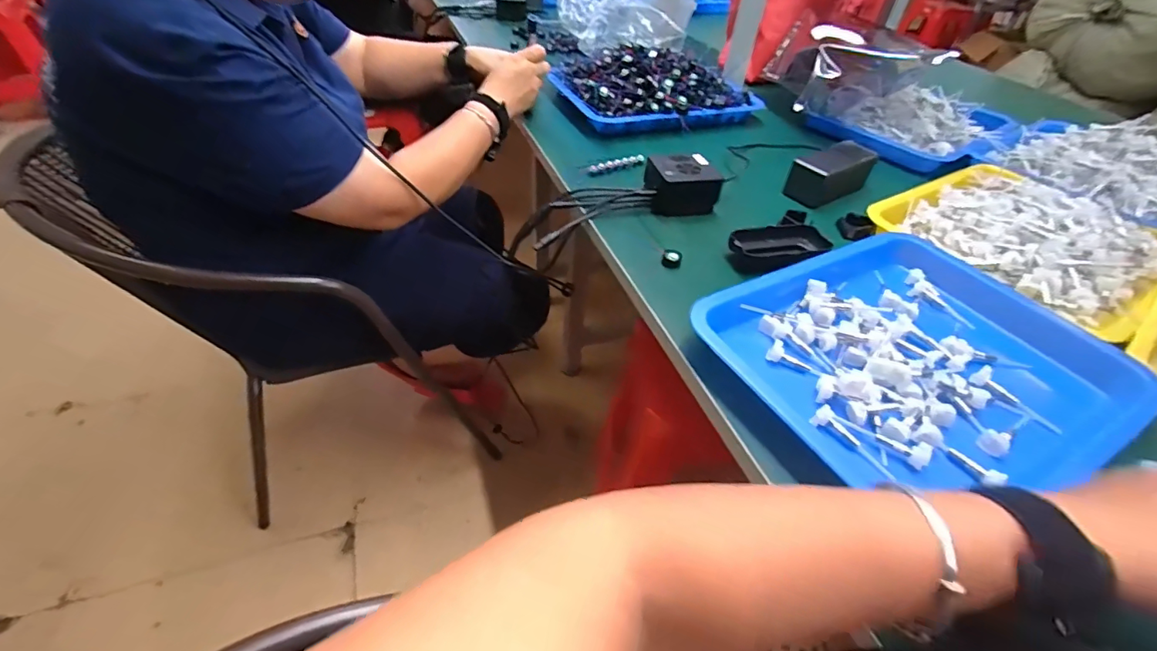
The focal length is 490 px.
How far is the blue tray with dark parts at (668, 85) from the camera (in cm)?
82.0
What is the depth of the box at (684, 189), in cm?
62.6
